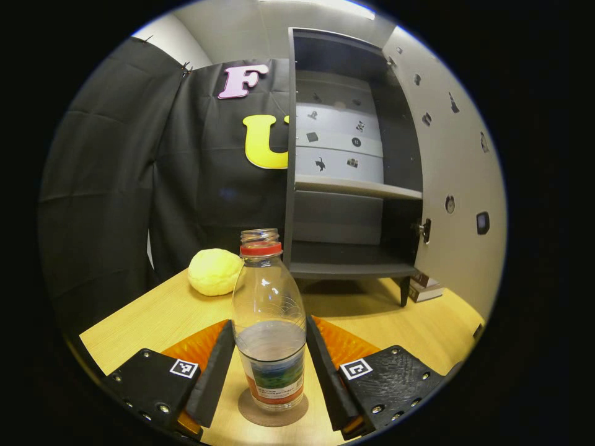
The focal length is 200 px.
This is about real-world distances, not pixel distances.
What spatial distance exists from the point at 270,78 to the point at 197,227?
106.8 cm

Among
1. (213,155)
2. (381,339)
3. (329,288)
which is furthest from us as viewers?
(213,155)

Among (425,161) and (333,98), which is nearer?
(425,161)

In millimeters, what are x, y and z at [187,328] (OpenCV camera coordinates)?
(-231, 267, 324)

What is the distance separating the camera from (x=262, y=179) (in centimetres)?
86.8

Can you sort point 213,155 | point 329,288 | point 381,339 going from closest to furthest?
point 381,339
point 329,288
point 213,155

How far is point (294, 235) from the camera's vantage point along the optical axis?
0.750 m

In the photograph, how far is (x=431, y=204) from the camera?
1.379 feet

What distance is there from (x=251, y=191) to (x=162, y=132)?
2.414 ft

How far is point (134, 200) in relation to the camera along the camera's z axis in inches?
29.84

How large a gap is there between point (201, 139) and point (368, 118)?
2.654 ft

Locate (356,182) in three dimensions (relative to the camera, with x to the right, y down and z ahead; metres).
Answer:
(0.133, -0.101, 0.417)

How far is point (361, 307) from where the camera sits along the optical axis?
0.492m

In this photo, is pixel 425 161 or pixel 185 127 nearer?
pixel 425 161

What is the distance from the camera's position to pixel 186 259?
3.067 feet

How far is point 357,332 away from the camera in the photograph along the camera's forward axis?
0.375 metres

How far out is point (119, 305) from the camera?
2.071 feet

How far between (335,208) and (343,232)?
0.368 ft

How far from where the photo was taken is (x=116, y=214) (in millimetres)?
661

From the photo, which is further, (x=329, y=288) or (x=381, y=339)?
(x=329, y=288)

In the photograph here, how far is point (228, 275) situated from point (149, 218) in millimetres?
763

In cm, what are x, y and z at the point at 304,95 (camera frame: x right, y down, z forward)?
(5.3, -61.7, 67.4)

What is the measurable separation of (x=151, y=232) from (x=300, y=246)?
2.851 feet
